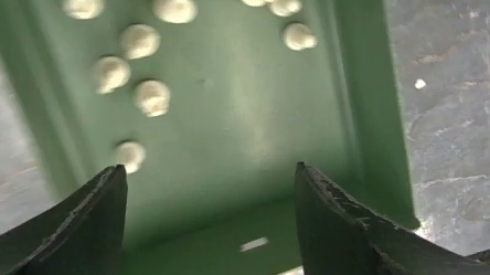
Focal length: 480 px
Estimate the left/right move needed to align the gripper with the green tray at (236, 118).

1.6 cm right

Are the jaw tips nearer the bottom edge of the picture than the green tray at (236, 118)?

yes

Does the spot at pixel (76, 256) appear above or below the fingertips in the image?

below

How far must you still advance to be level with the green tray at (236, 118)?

10.7 cm

